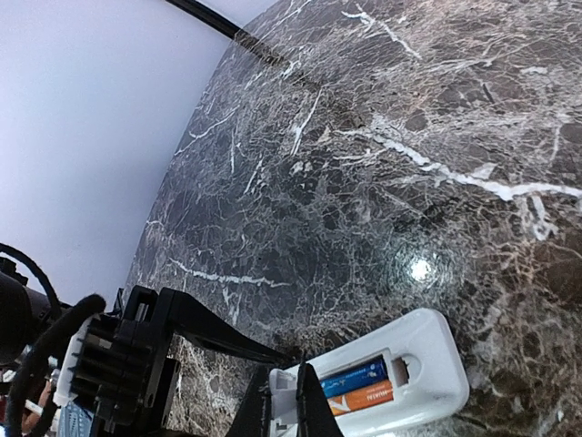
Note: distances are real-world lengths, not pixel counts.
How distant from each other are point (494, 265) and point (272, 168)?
21.5 cm

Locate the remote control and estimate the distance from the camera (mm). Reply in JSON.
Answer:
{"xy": [427, 350], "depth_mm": 109}

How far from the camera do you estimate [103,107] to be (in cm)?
59.9

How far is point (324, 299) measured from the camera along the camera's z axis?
186 mm

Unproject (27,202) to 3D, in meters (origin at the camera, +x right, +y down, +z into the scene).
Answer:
(-0.569, -0.037, 0.534)

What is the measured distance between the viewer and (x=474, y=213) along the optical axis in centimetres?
12.9

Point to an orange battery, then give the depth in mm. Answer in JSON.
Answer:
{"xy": [367, 397], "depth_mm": 116}

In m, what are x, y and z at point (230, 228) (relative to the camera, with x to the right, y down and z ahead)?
(-0.053, 0.010, 0.314)

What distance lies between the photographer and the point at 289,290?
213 mm

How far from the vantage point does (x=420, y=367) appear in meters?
0.108

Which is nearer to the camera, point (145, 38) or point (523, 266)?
point (523, 266)

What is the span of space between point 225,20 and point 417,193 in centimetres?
77.0

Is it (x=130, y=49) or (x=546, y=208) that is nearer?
(x=546, y=208)

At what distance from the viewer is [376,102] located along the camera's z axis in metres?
0.209

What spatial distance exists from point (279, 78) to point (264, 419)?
1.202ft

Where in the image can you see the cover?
[284,390]

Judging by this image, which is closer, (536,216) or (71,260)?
(536,216)

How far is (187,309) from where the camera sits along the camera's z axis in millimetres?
166

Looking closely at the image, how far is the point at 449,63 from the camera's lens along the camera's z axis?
16.5 centimetres

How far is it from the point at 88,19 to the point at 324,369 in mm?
829
